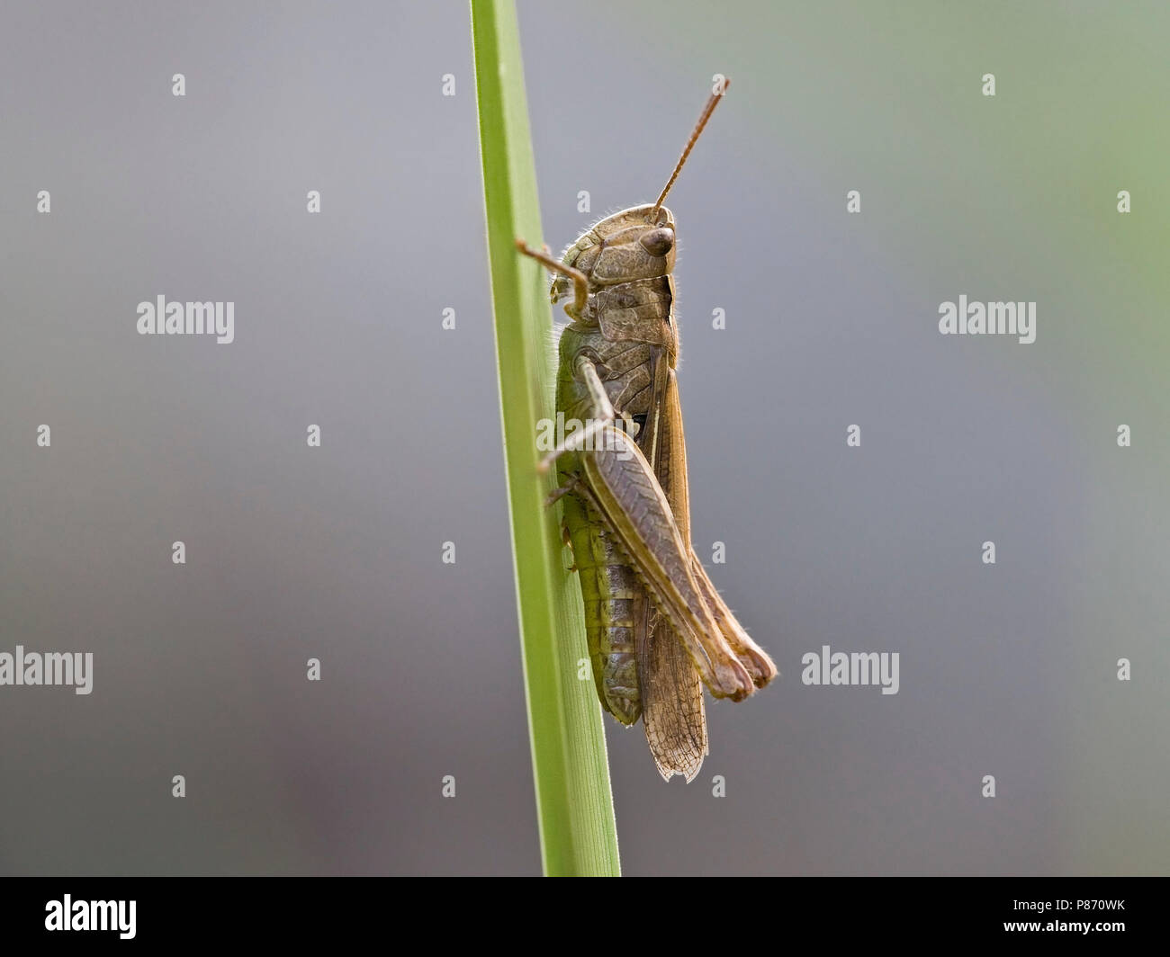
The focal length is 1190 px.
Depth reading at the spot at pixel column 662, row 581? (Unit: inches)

1.6 inches

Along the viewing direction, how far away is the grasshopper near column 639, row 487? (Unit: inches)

1.6 inches

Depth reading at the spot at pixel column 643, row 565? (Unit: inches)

1.5 inches

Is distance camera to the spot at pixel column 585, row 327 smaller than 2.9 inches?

yes

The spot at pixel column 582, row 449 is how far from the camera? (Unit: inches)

1.5 inches

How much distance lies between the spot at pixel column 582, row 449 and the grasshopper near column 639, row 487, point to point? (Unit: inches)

0.1 inches

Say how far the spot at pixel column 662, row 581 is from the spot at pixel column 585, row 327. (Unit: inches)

0.4 inches

